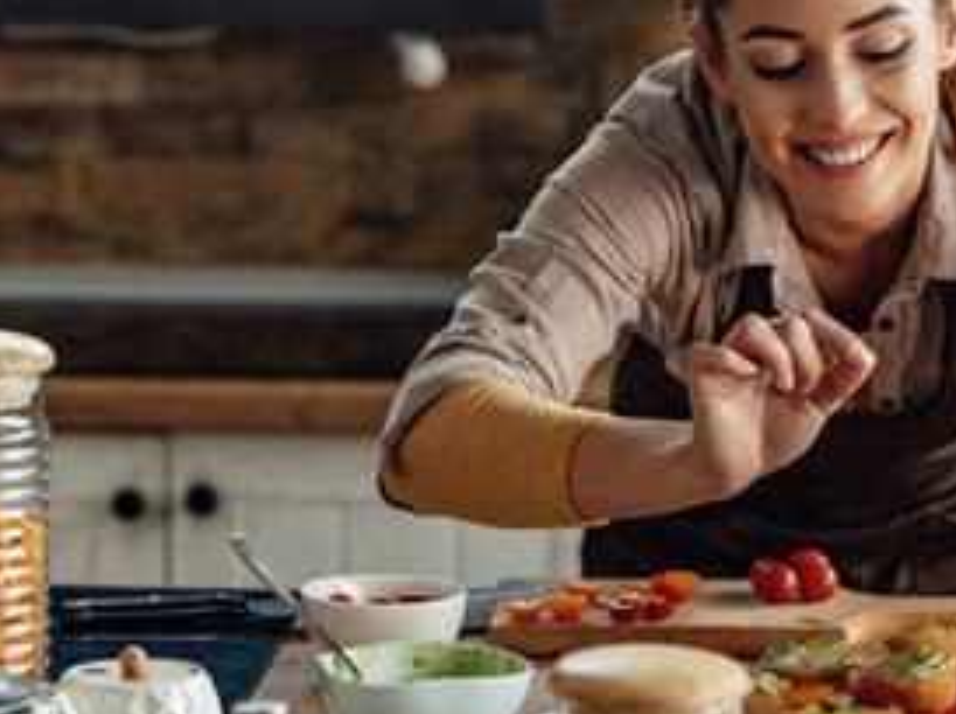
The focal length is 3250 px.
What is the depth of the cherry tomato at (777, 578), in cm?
248.6
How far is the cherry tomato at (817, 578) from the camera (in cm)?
250.2
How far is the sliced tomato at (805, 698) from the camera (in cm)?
218.6
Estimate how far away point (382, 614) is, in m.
2.35
